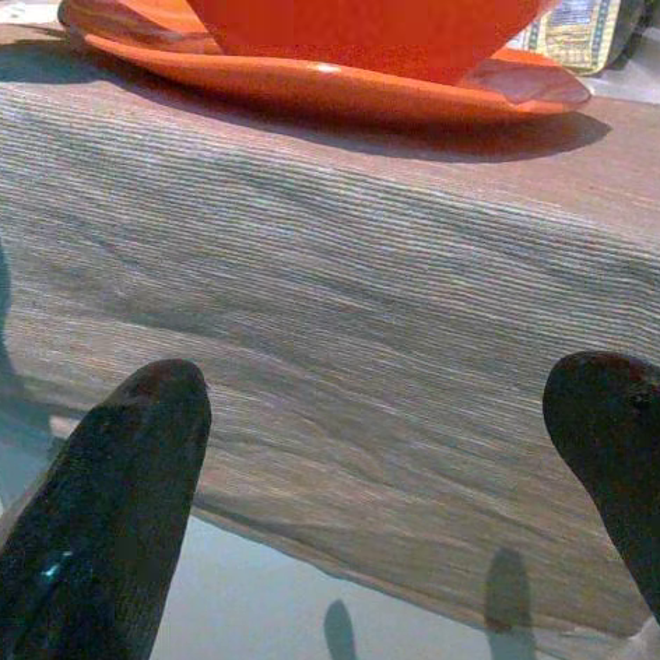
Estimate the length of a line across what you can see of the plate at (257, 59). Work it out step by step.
True size: about 17.5 cm
Edge pixels: (70, 32), (580, 107)
Apparent size = sqrt((580 - 70)^2 + (107 - 32)^2) = 515 px
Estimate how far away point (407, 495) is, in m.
0.209
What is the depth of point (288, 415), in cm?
20.7
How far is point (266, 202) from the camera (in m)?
0.159
